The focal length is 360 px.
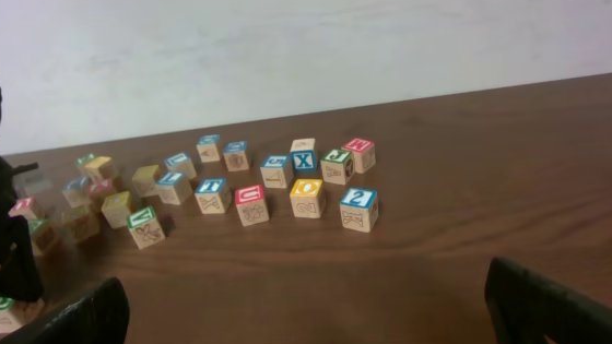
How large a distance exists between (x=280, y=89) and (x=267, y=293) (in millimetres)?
385

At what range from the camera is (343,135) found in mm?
529

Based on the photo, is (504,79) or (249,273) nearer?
(249,273)

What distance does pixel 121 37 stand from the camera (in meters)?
0.57

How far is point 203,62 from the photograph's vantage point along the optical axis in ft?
1.91

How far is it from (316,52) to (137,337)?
458mm

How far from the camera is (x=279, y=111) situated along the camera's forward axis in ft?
2.05

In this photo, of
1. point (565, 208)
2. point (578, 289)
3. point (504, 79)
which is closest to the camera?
point (578, 289)

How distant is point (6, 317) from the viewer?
0.30 metres

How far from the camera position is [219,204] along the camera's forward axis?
1.336 feet

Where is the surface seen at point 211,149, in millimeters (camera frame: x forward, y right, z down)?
(514, -138, -34)

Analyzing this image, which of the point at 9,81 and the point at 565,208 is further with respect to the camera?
the point at 9,81

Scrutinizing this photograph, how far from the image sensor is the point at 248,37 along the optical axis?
559mm

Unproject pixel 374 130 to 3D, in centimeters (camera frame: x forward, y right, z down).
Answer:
(52.6, 10.0, -6.1)

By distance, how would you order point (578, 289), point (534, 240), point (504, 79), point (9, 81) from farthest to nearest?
point (9, 81) > point (504, 79) > point (534, 240) > point (578, 289)

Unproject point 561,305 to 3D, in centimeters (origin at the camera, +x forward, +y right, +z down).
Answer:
(7.0, 4.9, 2.6)

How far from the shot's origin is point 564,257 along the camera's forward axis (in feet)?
0.95

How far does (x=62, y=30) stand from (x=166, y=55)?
0.17 meters

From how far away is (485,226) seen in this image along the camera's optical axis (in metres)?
0.33

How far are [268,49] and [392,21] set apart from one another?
0.646 feet

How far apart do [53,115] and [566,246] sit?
2.610 ft

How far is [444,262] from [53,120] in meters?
0.72

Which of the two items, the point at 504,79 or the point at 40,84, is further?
the point at 40,84
